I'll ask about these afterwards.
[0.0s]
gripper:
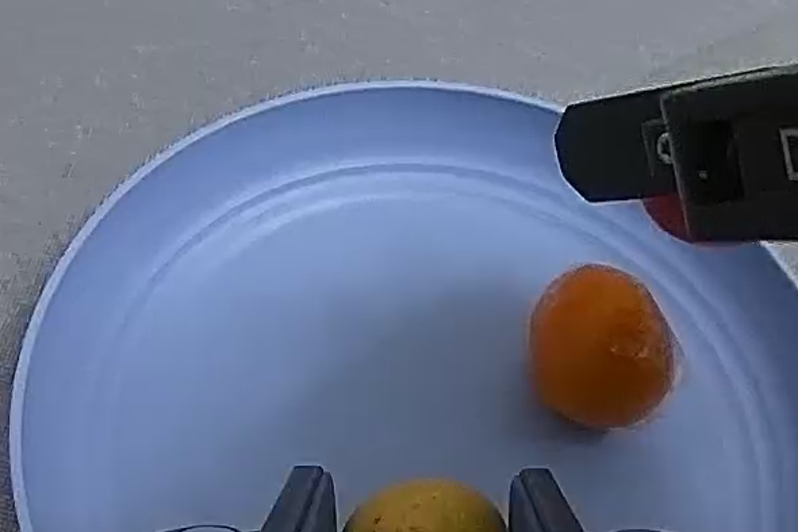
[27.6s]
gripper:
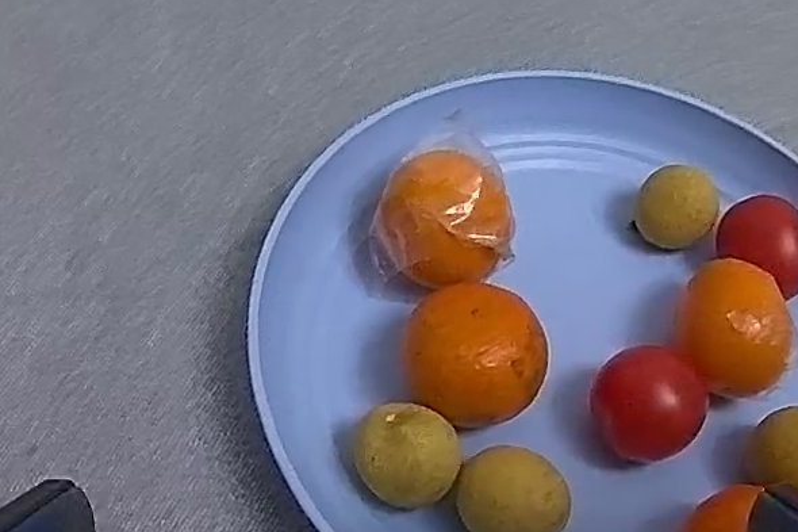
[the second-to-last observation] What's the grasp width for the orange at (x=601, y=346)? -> 3.6 cm
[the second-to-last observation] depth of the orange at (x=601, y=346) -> 22.9 cm
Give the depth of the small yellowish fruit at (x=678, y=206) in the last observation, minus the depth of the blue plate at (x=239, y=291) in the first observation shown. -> 5.5 cm
